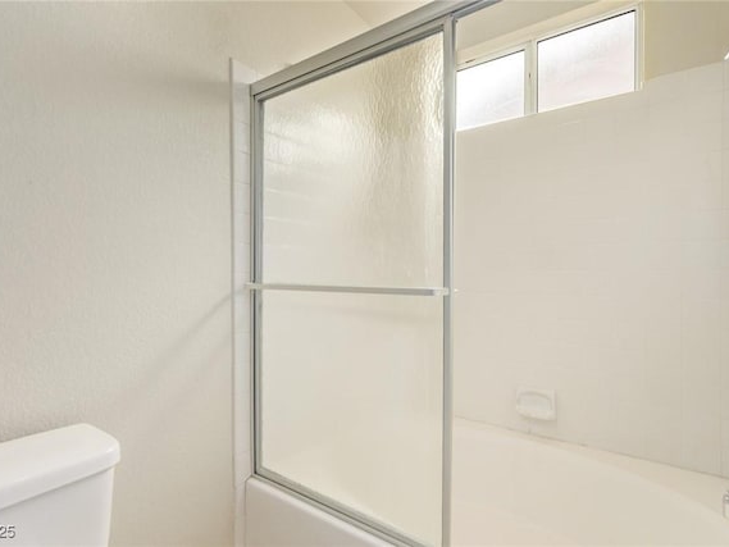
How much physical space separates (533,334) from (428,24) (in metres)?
1.51

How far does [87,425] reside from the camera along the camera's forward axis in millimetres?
882

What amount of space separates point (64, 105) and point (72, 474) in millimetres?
806

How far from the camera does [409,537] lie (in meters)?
1.06

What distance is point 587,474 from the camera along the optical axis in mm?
1688

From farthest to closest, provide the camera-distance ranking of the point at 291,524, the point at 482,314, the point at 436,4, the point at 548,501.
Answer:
the point at 482,314
the point at 548,501
the point at 291,524
the point at 436,4

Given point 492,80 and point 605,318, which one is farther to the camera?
point 492,80

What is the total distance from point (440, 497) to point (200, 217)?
1.04m

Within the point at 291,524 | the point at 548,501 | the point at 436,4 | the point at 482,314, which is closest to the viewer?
the point at 436,4

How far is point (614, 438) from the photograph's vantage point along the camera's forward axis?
1788 millimetres

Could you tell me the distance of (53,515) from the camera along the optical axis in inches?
27.8

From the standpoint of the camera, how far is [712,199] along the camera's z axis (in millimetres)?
1577

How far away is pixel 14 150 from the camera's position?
826 millimetres

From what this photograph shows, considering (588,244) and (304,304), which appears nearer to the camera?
(304,304)

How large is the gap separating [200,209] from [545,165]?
5.25 feet

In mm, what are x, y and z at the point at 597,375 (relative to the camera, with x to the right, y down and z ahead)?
(1050, 463, 1824)

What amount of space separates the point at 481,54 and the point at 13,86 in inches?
83.8

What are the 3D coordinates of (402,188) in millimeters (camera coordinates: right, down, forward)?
(113, -252, 1185)

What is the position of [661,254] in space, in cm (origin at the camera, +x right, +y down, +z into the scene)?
(123, -8, 168)

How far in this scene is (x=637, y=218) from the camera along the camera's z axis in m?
1.73

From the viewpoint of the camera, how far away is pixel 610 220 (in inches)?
70.2

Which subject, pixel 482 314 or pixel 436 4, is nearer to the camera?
pixel 436 4

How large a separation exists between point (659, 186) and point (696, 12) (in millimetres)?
694
